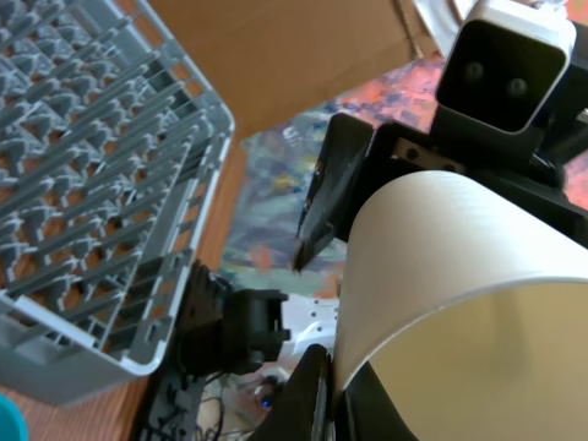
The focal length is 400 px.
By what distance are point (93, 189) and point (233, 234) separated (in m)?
0.62

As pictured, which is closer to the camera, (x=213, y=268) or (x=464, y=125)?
(x=464, y=125)

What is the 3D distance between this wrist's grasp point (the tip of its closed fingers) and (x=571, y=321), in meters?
0.07

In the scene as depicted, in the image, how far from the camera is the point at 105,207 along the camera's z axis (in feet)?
1.68

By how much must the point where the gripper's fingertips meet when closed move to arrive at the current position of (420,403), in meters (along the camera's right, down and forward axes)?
(0.030, 0.022, 0.023)

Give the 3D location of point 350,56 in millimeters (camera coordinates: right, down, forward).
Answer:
(115, -327, 788)

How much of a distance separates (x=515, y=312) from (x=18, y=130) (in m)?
0.51

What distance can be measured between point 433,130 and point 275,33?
673 mm

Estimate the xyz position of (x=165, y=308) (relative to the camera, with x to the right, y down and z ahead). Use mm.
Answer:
(-132, 92, 431)

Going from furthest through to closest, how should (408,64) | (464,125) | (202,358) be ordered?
(408,64)
(202,358)
(464,125)

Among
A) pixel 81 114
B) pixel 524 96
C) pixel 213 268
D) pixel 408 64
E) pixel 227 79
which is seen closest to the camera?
pixel 524 96

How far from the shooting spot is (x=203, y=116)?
2.312ft

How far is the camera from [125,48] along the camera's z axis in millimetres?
625

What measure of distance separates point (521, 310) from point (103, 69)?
24.81 inches

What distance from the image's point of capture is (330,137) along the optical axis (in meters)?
0.17

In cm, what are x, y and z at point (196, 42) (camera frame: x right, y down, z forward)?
(-18.7, -34.7, 79.5)

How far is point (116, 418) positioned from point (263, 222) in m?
0.69

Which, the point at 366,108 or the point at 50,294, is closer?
the point at 50,294

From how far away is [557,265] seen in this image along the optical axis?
63mm

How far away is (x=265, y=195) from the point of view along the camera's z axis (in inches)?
40.49

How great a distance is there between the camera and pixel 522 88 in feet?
0.50

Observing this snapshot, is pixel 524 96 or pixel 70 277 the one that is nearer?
pixel 524 96

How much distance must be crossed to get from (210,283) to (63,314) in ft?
0.74

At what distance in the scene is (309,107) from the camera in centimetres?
86.4

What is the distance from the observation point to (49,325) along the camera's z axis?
0.31 metres

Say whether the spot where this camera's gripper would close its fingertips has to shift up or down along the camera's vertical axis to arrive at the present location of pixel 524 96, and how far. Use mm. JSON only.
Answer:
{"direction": "up", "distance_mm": 85}

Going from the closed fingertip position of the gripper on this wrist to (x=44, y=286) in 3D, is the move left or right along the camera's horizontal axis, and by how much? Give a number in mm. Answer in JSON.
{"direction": "left", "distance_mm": 250}
